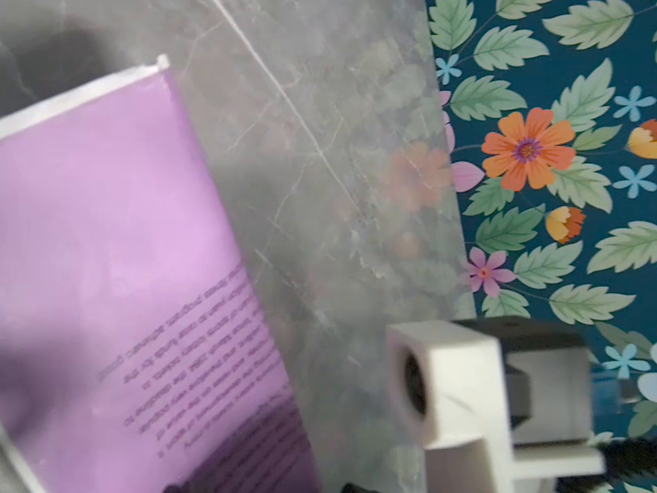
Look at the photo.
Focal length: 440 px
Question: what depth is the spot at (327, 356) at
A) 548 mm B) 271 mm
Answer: B

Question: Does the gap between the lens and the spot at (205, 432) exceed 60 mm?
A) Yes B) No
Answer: A

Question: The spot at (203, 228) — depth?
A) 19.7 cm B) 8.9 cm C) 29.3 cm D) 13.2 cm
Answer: D

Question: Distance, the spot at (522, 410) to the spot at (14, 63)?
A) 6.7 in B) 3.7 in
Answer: A

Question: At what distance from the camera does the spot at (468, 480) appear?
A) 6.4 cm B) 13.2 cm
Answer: B

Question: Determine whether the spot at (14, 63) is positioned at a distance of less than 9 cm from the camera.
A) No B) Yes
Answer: A

